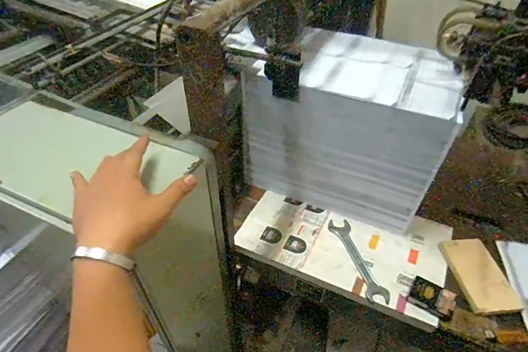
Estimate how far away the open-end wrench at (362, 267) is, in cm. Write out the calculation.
Opposite edges: (341, 226), (386, 304)
True size across the view ≈ 21.7 cm
Apparent size = √((386 - 341)² + (304 - 226)²) = 90 px
Focal length ≈ 330 px
Depth = focal length · true size / apparent size = 330 · 21.7 / 90 = 79.6 cm
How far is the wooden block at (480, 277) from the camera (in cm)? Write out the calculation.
Opposite edges: (460, 239), (501, 314)
True size across the view ≈ 19.2 cm
Apparent size = √((501 - 460)² + (314 - 239)²) = 85 px
Depth = focal length · true size / apparent size = 330 · 19.2 / 85 = 74.5 cm
